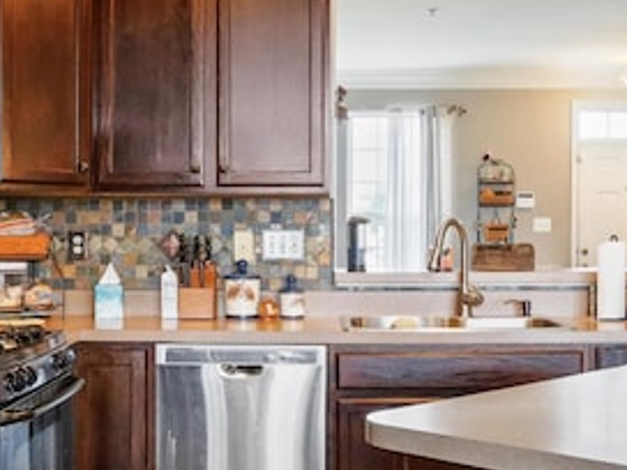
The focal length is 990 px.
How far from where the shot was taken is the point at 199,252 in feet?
12.6

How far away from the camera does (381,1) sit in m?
6.57

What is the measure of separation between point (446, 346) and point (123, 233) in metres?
1.36

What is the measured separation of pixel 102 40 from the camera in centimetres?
351

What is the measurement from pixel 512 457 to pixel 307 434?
196cm

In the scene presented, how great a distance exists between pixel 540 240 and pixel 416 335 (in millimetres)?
6332

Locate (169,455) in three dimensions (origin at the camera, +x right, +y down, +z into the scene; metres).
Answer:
(-0.48, 0.73, 3.25)

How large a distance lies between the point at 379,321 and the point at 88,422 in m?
1.20

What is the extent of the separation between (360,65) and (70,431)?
6557 millimetres

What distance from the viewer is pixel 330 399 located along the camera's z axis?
10.8 feet

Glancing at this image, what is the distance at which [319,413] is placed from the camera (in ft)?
10.7

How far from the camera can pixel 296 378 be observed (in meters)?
3.27

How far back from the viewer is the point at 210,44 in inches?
138

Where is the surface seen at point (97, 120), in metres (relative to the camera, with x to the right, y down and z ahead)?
(-0.77, -0.40, 3.51)

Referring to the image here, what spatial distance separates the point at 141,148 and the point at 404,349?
117 centimetres

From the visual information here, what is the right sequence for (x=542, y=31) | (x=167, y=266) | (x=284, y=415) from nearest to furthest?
1. (x=284, y=415)
2. (x=167, y=266)
3. (x=542, y=31)

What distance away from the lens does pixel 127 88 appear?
3520mm

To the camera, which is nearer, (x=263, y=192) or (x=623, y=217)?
(x=263, y=192)

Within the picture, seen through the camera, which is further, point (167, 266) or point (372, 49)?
point (372, 49)

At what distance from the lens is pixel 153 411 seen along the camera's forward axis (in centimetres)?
326

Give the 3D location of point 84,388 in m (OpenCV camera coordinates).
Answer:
(-0.75, 0.50, 3.24)

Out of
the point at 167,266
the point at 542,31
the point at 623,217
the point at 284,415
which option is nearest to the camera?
the point at 284,415

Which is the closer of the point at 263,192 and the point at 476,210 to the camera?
the point at 263,192
